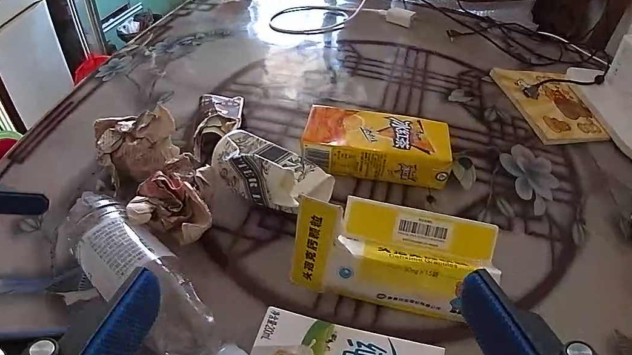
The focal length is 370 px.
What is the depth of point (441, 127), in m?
0.33
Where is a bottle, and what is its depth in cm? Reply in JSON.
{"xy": [108, 249], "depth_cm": 21.7}
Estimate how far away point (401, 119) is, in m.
0.34
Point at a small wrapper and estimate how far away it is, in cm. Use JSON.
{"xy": [260, 169], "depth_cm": 28.4}
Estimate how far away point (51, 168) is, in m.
0.35
